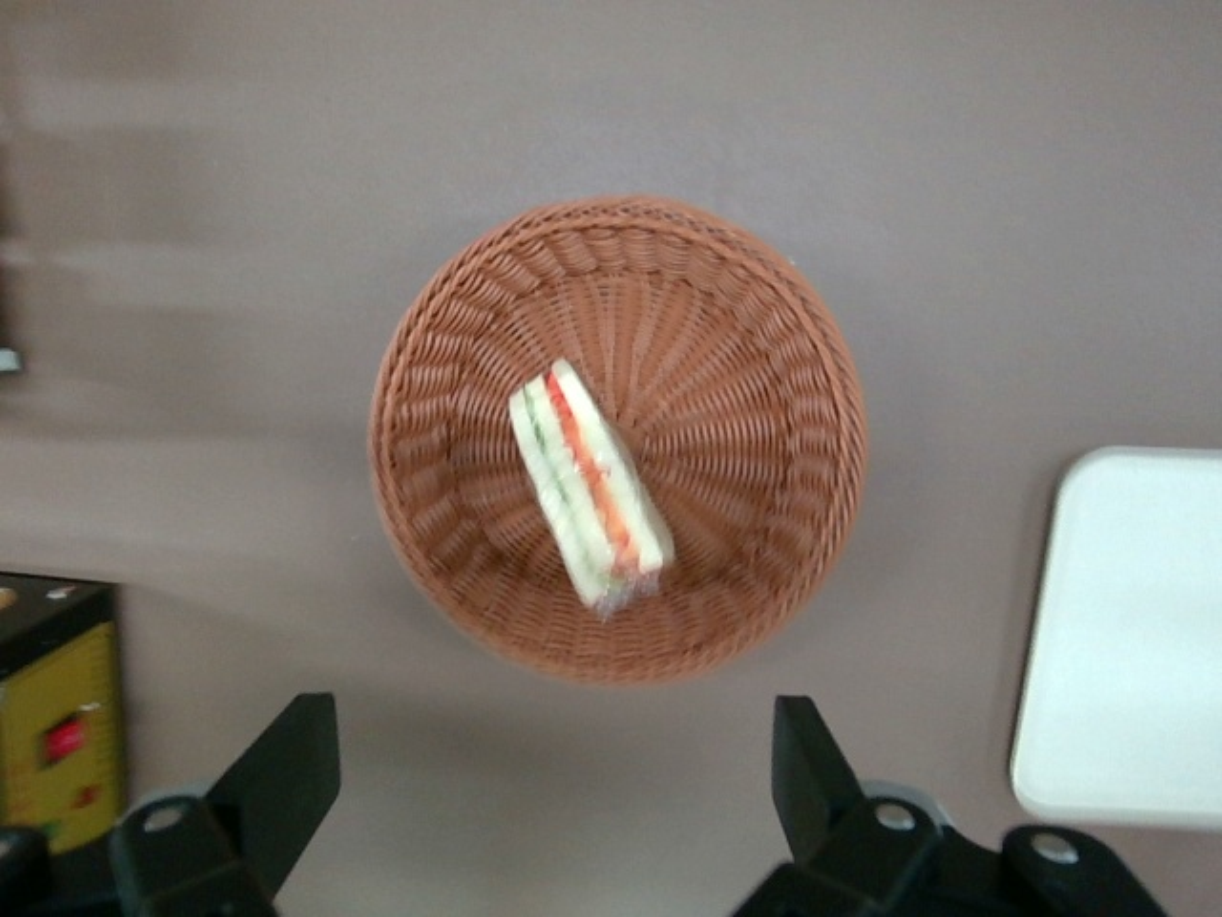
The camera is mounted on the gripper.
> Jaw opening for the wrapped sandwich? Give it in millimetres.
~54 mm
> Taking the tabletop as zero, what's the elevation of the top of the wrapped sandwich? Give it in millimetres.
~130 mm
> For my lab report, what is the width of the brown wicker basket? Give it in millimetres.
~292 mm
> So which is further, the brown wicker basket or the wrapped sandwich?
the brown wicker basket
